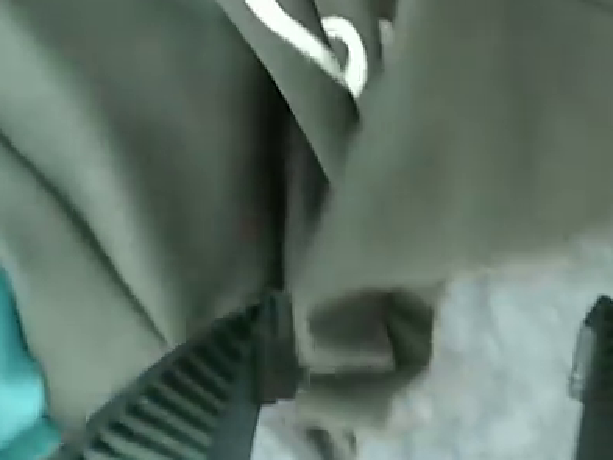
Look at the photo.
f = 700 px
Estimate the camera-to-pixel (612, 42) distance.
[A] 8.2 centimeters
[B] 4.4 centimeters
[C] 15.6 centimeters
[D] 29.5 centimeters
C
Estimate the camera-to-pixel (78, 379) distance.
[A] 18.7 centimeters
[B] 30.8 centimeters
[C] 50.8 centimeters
A
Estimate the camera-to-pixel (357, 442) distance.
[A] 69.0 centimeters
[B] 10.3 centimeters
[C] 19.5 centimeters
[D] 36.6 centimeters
C
